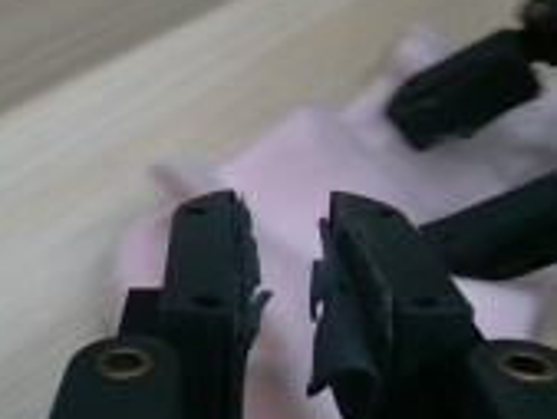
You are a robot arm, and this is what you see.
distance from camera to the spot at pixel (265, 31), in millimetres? 236 millimetres.
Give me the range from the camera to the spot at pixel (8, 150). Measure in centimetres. 18.5 centimetres.
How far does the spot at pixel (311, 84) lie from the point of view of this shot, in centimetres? 22.8 centimetres.
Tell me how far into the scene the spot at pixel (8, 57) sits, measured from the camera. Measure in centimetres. 20.2 centimetres.
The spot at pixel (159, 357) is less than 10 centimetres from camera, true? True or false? True.
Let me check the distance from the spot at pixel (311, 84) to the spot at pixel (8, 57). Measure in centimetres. 9.2 centimetres.
